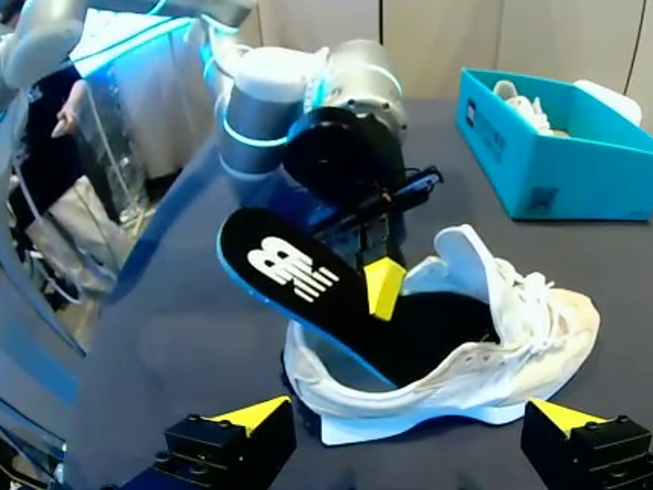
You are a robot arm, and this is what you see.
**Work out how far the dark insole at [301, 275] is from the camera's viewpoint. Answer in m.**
around 0.179 m

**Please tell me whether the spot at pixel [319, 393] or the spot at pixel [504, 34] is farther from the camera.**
the spot at pixel [504, 34]

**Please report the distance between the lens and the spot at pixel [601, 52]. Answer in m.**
around 1.045 m

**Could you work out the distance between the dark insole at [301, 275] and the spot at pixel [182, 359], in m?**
around 0.250 m

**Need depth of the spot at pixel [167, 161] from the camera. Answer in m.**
around 2.282 m

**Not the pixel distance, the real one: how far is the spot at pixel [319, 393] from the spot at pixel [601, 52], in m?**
around 2.057 m

